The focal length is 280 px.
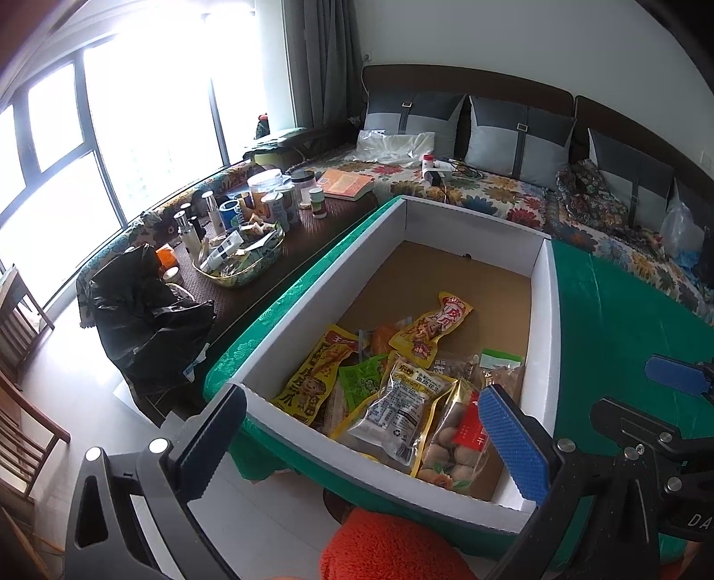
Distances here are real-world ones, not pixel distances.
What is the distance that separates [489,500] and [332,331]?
31.9 centimetres

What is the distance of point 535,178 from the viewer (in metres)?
1.041

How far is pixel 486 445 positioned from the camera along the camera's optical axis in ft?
0.776

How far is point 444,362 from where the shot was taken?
1.150 ft

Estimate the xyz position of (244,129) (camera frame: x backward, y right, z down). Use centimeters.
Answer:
(-260.2, -139.3, -212.6)

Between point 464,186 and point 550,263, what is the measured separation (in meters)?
0.798

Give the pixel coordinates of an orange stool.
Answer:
(388, 549)

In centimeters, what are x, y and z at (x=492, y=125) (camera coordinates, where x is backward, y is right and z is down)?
(-105.1, 67.0, -91.2)

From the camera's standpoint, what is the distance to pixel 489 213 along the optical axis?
90.9cm

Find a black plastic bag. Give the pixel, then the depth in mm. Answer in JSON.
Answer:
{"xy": [143, 312], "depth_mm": 428}

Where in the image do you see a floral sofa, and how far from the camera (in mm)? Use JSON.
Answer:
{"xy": [491, 192], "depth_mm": 982}

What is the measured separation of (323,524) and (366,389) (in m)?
0.807

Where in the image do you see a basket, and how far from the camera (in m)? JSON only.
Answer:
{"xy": [241, 263], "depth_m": 0.615}

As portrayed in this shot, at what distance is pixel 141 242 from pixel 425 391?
114.5 centimetres

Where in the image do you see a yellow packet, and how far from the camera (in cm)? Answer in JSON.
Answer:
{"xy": [313, 379], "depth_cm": 33.5}

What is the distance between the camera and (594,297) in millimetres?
442

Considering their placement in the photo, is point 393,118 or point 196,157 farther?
point 196,157

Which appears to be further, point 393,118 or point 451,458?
point 393,118

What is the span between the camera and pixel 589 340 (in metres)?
0.370

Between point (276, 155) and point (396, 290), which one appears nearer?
point (396, 290)

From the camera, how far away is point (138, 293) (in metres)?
0.447

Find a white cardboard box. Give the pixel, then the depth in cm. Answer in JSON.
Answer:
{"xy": [308, 295], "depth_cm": 34.6}

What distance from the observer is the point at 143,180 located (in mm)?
2035
